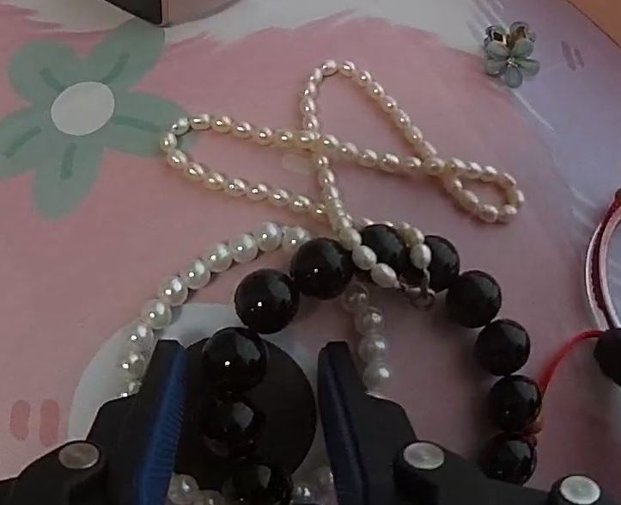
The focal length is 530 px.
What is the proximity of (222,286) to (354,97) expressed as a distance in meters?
0.08

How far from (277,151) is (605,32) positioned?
173mm

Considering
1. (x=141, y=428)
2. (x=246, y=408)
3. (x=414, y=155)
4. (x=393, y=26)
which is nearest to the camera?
(x=141, y=428)

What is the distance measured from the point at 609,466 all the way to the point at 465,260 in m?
0.08

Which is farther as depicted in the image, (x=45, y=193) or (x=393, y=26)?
(x=393, y=26)

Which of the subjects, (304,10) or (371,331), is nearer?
(371,331)

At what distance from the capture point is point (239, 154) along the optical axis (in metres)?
0.15

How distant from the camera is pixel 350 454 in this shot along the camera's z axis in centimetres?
8.2

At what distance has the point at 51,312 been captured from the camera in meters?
0.13

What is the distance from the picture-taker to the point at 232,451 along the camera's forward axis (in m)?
0.11

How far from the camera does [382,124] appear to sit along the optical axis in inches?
6.50

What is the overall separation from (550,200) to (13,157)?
175 millimetres

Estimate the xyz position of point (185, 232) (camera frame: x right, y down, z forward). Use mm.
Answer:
(-35, -5, 143)

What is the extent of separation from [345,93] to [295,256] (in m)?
0.07

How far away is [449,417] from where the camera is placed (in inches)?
5.27

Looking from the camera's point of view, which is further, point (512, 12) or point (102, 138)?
point (512, 12)

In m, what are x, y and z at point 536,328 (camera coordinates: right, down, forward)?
(0.068, 0.023, 0.147)

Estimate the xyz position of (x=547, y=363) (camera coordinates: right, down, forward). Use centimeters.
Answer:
(7.1, 3.4, 14.3)

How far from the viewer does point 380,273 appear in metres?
0.12

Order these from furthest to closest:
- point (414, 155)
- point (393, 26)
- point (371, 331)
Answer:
point (393, 26) > point (414, 155) > point (371, 331)

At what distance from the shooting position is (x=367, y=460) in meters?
0.08

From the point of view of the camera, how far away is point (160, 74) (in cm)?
16.1

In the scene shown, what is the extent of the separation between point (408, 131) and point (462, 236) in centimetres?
3.7
